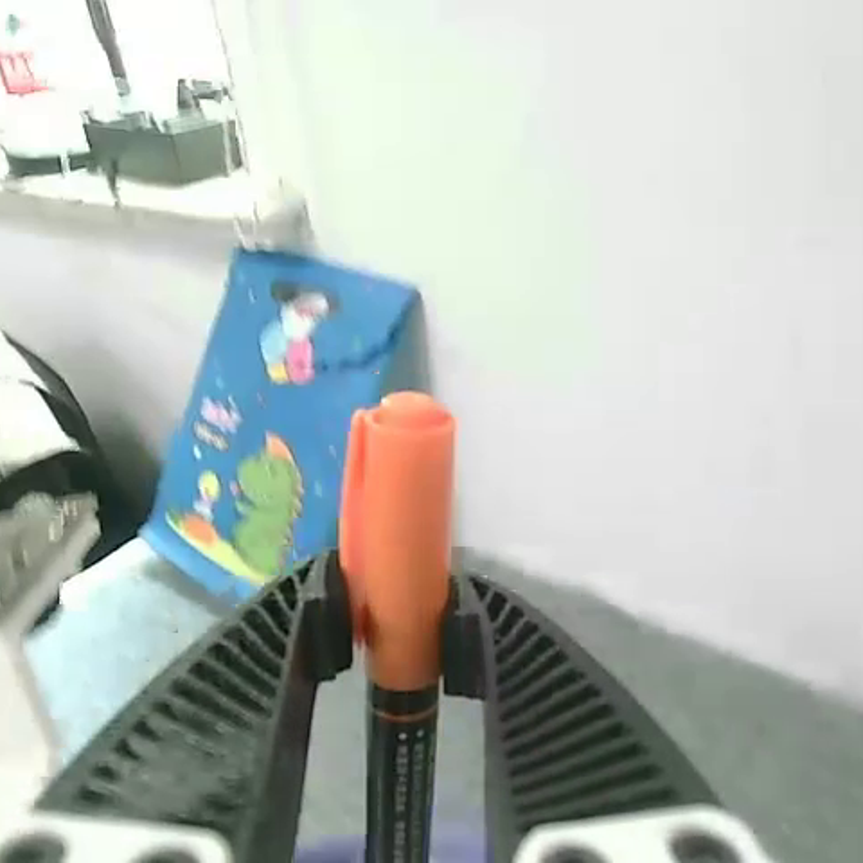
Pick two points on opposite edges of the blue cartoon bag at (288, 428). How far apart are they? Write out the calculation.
Physical size ≈ 26.5 cm
Edges: (231, 599), (343, 269)
Size in the image = √((343 - 231)² + (599 - 269)²) = 348 px
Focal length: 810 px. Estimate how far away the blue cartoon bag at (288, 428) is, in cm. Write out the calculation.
Depth = focal length × physical size / size in the image = 810 × 26.5 / 348 = 61.7 cm
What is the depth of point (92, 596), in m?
0.662
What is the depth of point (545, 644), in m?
0.109
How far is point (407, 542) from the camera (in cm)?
11.8
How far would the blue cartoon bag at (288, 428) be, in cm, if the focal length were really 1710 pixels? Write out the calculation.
Depth = focal length × physical size / size in the image = 1710 × 26.5 / 348 = 130.2 cm
